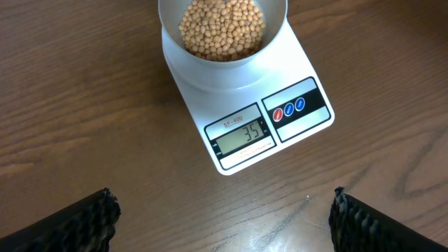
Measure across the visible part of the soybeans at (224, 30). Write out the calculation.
Real span ≈ 8.9 cm
Edge pixels: (180, 30), (262, 30)
Span in pixels = 262 − 180 = 82 px
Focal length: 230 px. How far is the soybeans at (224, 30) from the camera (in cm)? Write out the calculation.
Depth = focal length × real span / span in pixels = 230 × 8.9 / 82 = 25.0 cm
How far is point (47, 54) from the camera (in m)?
0.286
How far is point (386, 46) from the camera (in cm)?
29.3
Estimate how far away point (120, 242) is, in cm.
25.7
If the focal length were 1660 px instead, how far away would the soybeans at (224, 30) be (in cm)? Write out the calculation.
Depth = focal length × real span / span in pixels = 1660 × 8.9 / 82 = 180.2 cm
